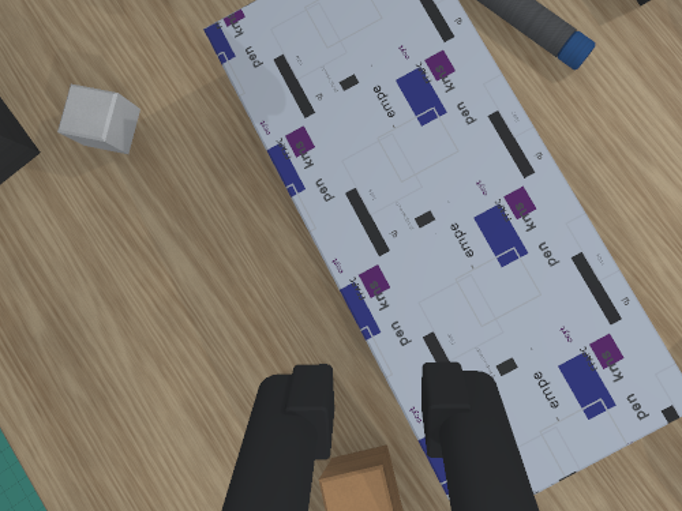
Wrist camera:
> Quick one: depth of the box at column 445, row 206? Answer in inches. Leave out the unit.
7.7
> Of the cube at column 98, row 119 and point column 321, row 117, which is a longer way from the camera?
cube at column 98, row 119
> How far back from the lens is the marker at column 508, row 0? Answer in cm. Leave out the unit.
24.3
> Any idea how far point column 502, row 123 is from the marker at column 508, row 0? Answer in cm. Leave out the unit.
8.2
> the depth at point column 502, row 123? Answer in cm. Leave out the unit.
19.6
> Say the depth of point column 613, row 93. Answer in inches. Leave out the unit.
9.7
